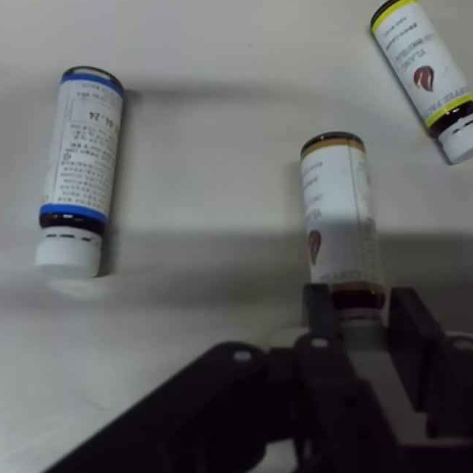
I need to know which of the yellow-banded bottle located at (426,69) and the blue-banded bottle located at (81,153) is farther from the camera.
The yellow-banded bottle

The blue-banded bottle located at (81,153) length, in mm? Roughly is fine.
79 millimetres

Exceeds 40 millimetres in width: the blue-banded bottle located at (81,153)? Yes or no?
No

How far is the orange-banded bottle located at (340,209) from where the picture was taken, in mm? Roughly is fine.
186 millimetres

